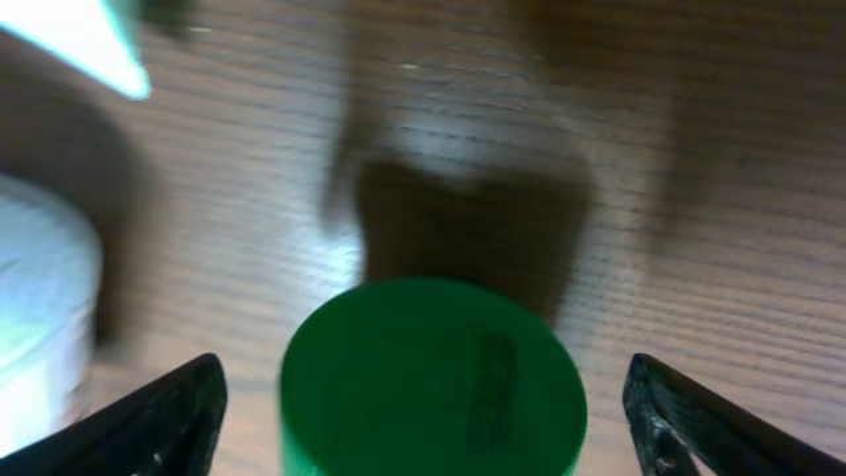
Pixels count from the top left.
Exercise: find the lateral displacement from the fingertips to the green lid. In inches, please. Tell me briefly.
Laterally, the green lid lies away from the gripper tips by 0.1 inches right.

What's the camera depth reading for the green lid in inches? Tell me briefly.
The distance between the lens and the green lid is 3.5 inches.

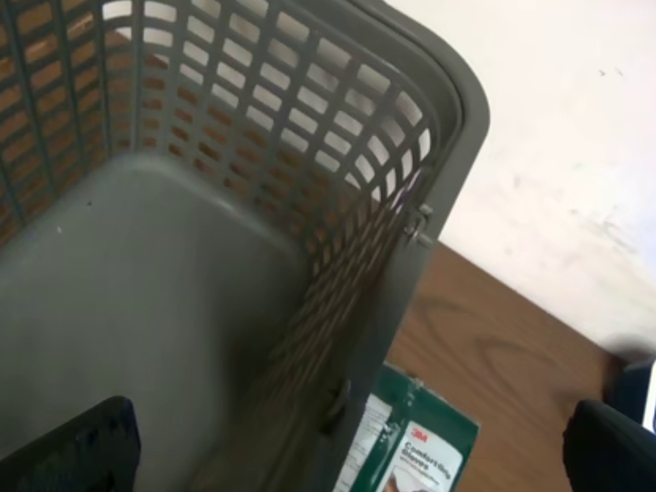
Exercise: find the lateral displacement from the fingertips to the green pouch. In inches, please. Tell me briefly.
Laterally, the green pouch lies away from the gripper tips by 2.3 inches right.

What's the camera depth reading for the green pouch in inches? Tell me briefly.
The distance between the lens and the green pouch is 18.4 inches.

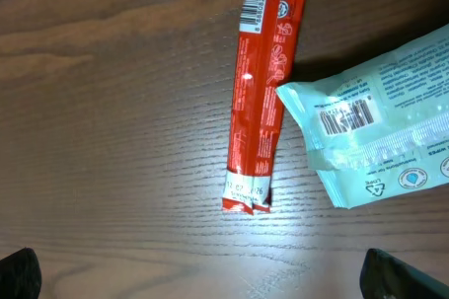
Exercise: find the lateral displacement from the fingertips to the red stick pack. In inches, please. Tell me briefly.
Laterally, the red stick pack lies away from the gripper tips by 1.5 inches right.

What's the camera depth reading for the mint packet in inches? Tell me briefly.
The distance between the lens and the mint packet is 5.9 inches.

